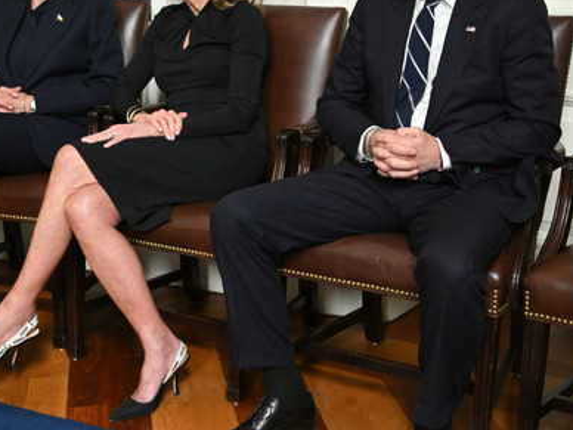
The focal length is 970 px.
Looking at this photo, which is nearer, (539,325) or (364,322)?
(539,325)

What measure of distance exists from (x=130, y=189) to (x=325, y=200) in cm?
55

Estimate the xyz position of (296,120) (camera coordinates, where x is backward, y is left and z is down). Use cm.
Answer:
(-292, -3, -29)

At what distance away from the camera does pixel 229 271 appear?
7.68 ft

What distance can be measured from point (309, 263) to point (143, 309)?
49 cm

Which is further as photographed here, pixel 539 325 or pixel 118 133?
pixel 118 133

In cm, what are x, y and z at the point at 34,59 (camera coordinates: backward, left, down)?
(-311, 81, -50)

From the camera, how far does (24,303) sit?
2.61 m

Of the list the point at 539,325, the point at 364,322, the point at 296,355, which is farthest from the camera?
the point at 364,322

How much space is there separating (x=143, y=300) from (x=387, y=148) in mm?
760

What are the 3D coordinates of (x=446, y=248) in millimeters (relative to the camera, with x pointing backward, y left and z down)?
(-2114, -347, 73)

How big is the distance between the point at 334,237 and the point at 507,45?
0.64 metres

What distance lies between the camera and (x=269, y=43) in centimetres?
296

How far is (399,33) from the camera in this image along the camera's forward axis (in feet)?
8.23

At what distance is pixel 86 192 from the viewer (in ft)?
8.37

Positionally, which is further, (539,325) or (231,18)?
(231,18)

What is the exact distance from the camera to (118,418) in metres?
2.47

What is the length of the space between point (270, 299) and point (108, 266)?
489mm

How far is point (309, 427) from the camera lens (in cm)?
242

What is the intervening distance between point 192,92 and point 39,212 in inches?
22.6

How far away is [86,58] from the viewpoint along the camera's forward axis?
314 centimetres

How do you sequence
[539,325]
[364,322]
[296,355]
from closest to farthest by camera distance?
[539,325]
[296,355]
[364,322]

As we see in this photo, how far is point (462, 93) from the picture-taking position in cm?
240
